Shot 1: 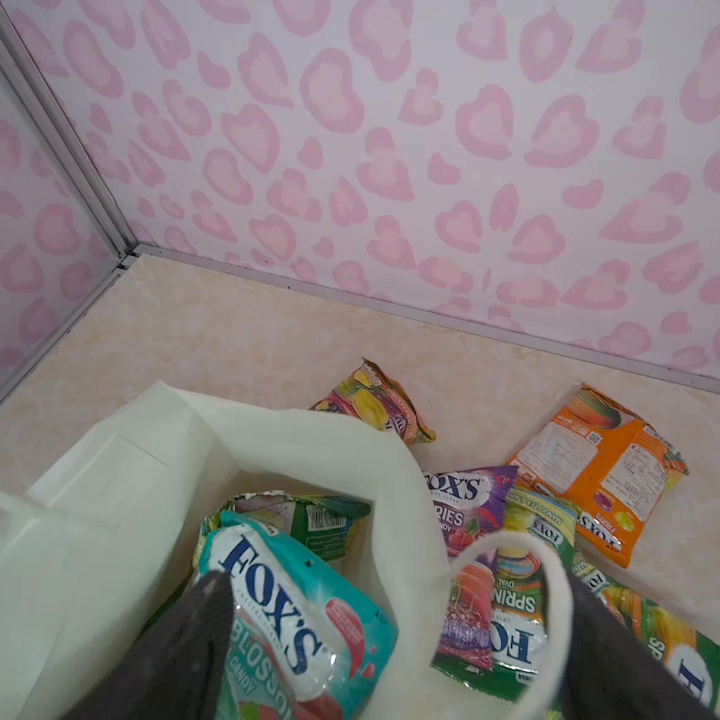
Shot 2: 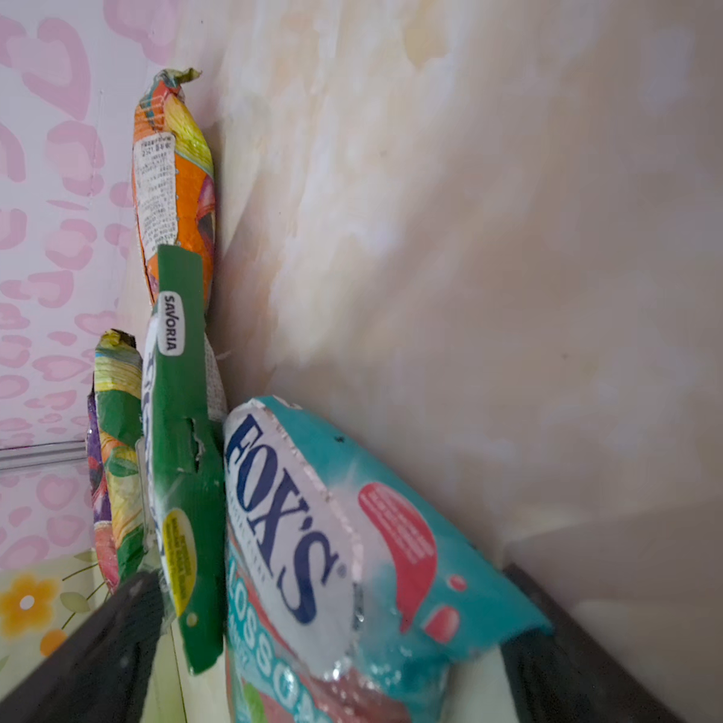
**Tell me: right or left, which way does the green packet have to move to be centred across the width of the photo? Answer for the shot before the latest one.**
Left

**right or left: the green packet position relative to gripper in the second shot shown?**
Left

